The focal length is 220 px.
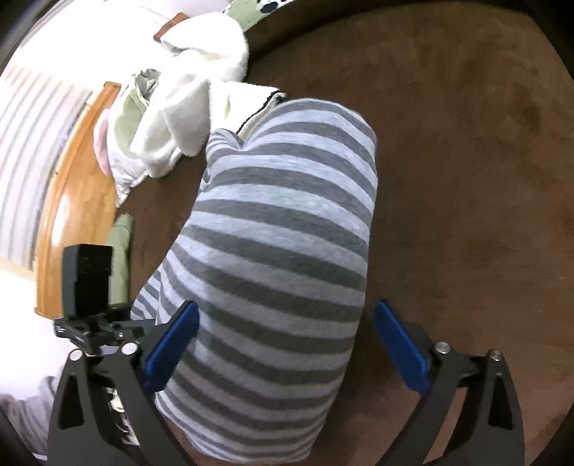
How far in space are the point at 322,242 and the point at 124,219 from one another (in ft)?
2.487

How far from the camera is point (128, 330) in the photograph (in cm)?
14.0

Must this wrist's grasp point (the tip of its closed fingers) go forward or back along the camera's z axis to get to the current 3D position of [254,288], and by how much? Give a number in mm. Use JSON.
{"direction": "back", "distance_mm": 37}

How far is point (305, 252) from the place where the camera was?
0.304 feet

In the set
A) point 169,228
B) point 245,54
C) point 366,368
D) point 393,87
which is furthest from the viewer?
point 169,228

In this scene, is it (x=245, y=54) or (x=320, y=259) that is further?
(x=245, y=54)

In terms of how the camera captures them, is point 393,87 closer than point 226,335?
No

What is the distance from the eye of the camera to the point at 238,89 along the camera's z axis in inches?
12.11

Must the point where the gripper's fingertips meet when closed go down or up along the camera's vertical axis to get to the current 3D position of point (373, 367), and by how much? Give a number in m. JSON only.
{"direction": "down", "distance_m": 0.057}

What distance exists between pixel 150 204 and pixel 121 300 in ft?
0.957

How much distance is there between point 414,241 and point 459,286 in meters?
0.046

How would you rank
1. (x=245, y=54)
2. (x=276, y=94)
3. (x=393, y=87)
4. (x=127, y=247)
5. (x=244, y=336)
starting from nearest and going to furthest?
(x=244, y=336)
(x=393, y=87)
(x=276, y=94)
(x=245, y=54)
(x=127, y=247)

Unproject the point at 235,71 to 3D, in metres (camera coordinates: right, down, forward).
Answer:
(-0.093, -0.314, 0.319)

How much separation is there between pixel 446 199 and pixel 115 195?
1.340m

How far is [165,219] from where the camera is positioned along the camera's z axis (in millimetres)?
439

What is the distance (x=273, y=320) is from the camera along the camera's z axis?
0.298 ft

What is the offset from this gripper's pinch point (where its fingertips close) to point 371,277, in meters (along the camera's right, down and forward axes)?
(0.061, -0.008, 0.020)

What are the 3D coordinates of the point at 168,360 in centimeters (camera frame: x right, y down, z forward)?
(-4.7, 4.9, 7.0)

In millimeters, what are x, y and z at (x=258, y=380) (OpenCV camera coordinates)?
(-12, 66, 87)

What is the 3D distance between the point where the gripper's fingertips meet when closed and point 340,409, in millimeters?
107

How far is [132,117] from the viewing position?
0.519m

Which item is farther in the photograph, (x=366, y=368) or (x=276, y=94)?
(x=276, y=94)

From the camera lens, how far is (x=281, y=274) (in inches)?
3.62

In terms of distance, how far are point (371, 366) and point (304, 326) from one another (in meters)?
0.085

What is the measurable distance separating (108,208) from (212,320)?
1249 millimetres

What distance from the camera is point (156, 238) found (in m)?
0.450

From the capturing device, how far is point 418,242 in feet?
0.437
